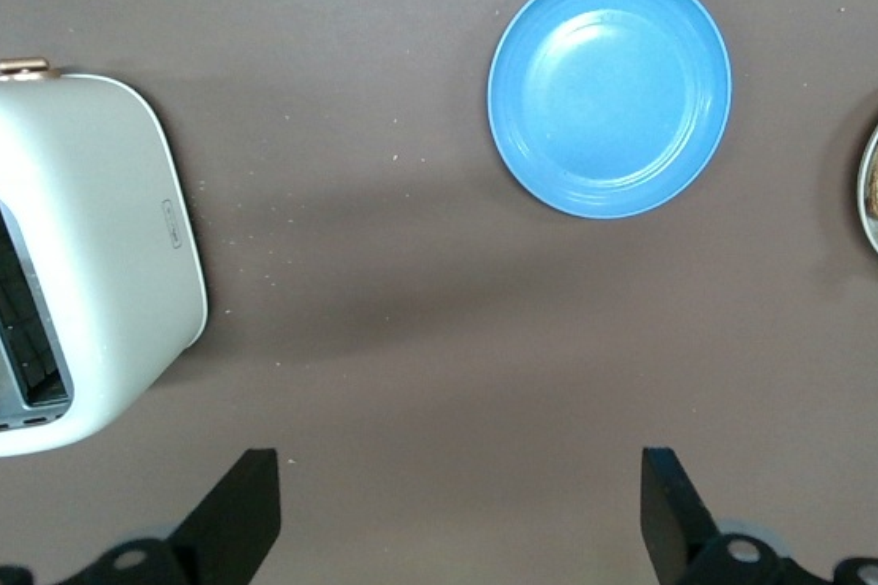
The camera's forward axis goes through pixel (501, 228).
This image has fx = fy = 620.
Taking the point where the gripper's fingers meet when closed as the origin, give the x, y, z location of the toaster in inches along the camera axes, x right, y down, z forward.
[-9.1, -1.3, 7.9]

